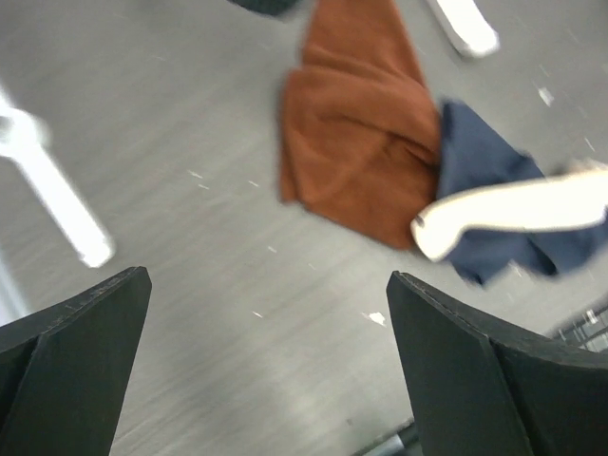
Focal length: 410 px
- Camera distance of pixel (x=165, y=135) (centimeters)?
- 44.6 cm
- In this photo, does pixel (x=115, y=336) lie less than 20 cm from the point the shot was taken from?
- Yes
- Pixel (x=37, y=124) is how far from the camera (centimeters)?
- 45.1 cm
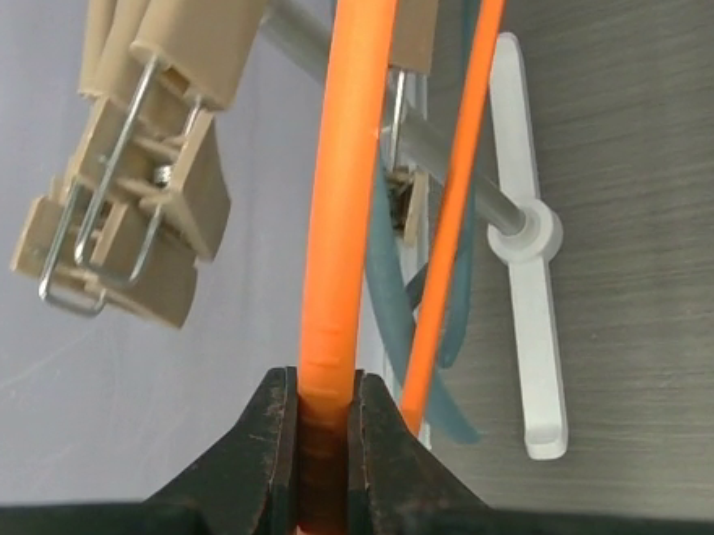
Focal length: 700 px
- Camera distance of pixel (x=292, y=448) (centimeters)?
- 10.9 cm
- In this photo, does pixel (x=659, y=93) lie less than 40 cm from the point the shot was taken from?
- No
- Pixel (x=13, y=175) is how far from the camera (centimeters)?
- 36.1 cm
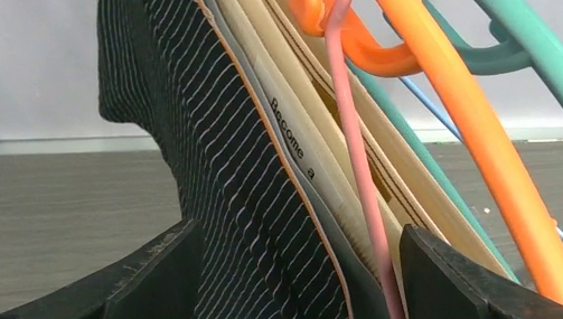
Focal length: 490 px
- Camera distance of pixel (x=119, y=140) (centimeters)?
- 60.6 cm
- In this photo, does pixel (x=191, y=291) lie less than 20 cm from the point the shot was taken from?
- Yes
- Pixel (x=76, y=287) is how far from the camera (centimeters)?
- 9.5 cm
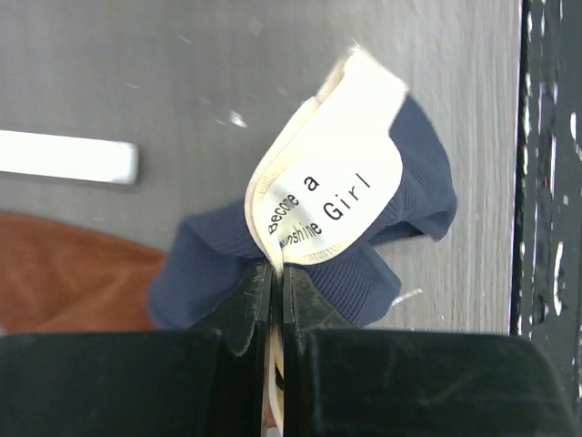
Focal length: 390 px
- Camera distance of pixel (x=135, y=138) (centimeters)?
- 28.7 cm
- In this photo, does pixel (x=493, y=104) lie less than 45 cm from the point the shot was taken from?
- Yes
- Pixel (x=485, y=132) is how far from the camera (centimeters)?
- 27.0 cm
